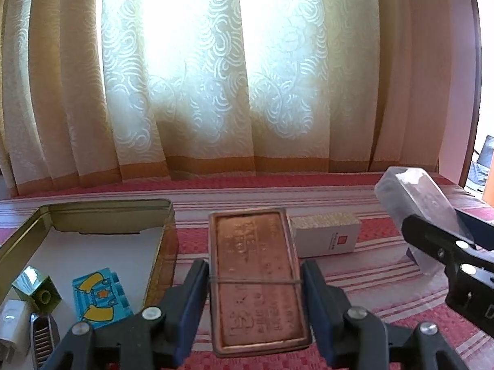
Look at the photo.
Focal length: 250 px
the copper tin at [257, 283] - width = 4cm.
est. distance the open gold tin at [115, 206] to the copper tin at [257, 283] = 23cm.
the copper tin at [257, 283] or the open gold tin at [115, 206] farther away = The open gold tin.
